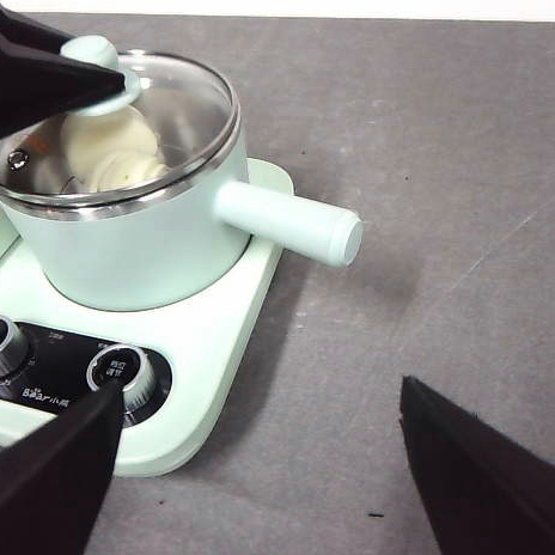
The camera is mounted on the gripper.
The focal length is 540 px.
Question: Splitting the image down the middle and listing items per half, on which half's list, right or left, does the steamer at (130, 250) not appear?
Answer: Right.

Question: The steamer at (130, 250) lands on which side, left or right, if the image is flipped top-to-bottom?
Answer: Left.

